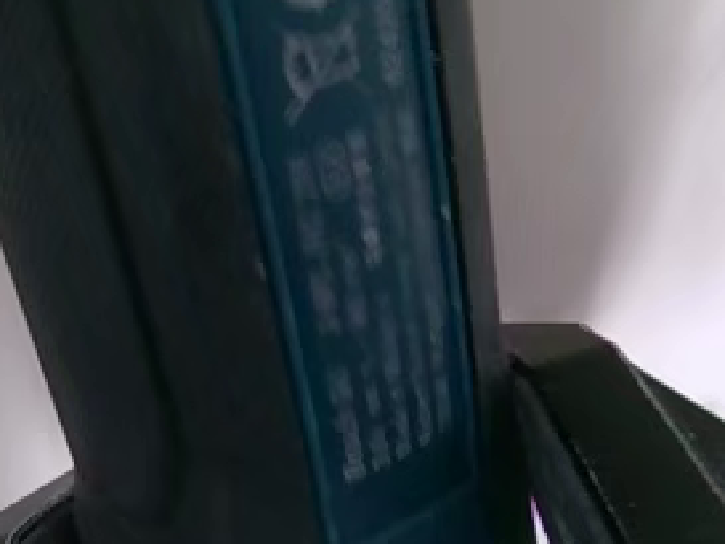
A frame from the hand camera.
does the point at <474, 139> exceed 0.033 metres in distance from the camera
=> Yes
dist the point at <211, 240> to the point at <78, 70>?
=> 0.012 metres
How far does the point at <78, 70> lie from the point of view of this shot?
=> 0.059 metres
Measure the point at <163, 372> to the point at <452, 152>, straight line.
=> 0.023 metres
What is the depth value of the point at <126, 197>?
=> 0.061 metres
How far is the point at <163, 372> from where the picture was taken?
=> 0.064 metres
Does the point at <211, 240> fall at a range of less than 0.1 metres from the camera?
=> Yes
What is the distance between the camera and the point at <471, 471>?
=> 0.074 metres
